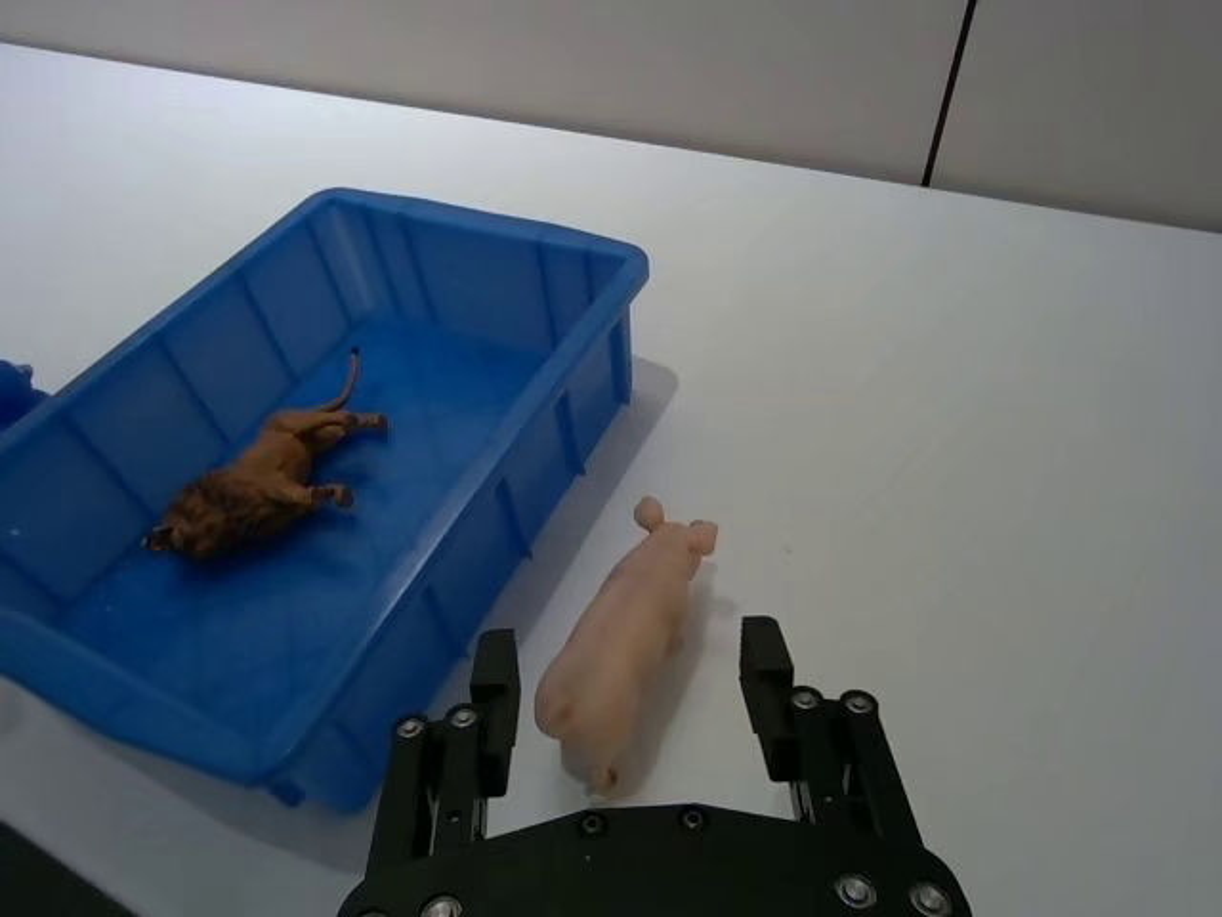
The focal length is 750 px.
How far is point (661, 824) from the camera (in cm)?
11.0
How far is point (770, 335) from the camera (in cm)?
38.4
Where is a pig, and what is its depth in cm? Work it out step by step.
Location: (621, 640)
Edge pixels: (567, 758), (675, 520)
Apparent span = sqrt((675 - 567)^2 + (758 - 520)^2) = 261 px
True span: about 8.4 cm
Depth = focal length * true span / apparent span = 750 * 8.4 / 261 = 24.1 cm
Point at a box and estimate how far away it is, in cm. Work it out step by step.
Location: (575, 258)
Edge pixels: (126, 338), (508, 582)
Apparent span = sqrt((508 - 126)^2 + (582 - 338)^2) = 453 px
True span: about 18.1 cm
Depth = focal length * true span / apparent span = 750 * 18.1 / 453 = 30.0 cm
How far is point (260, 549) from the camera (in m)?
0.314
